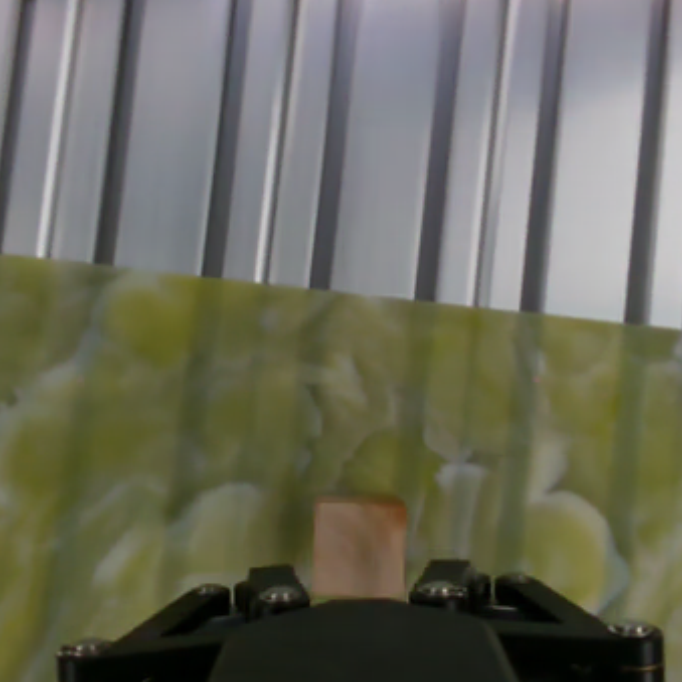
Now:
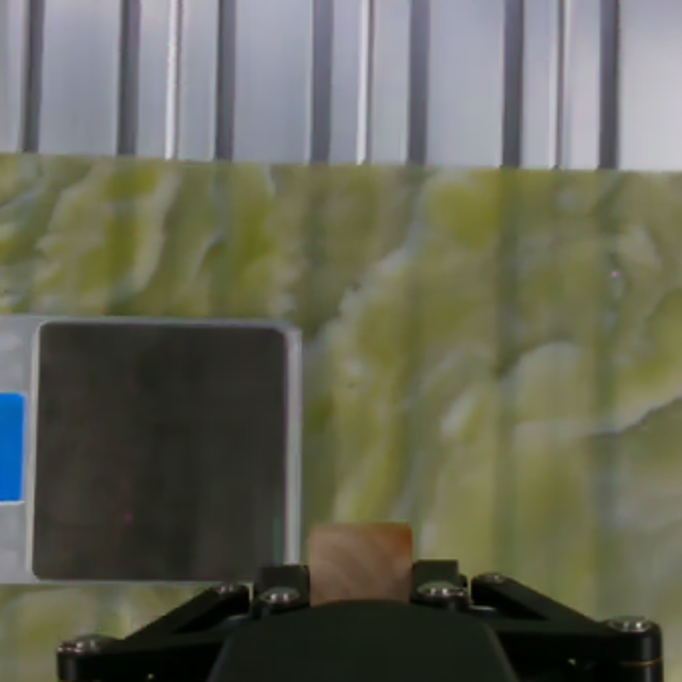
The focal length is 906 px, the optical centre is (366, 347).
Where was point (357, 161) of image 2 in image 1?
[35, 256]
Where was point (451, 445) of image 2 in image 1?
[103, 595]
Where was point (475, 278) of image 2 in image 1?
[154, 401]
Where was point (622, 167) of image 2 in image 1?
[335, 289]
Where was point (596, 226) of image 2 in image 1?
[298, 352]
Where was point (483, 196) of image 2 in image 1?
[175, 306]
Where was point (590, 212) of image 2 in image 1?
[294, 335]
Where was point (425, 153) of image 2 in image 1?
[113, 254]
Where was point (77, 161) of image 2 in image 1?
out of view
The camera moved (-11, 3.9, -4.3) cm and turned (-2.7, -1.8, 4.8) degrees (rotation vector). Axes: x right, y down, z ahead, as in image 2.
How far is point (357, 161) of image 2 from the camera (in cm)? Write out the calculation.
In image 1: (35, 256)
Lens distortion: small
Without the rotation = (35, 256) rotated by (2.7, 1.8, -4.8) degrees = (57, 241)
Parallax in x = 57 - 357 = -300 px
Pixels from centre = 57 - 366 = -309 px
Depth = (focal length * move right - pixels from centre * move ahead) / parallax = (906 * (-11) - (-309) * (-4.3)) / (-300) = (-9966 - 1328.7) / (-300) = -11294.7 / (-300) = 37.6 cm
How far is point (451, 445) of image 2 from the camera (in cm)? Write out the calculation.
In image 1: (103, 595)
Lens distortion: small
Without the rotation = (103, 595) rotated by (2.7, 1.8, -4.8) degrees = (156, 567)
Parallax in x = 156 - 451 = -295 px
Pixels from centre = 156 - 366 = -210 px
Depth = (focal length * move right - pixels from centre * move ahead) / parallax = (906 * (-11) - (-210) * (-4.3)) / (-295) = (-9966 - 903) / (-295) = -10869 / (-295) = 36.8 cm
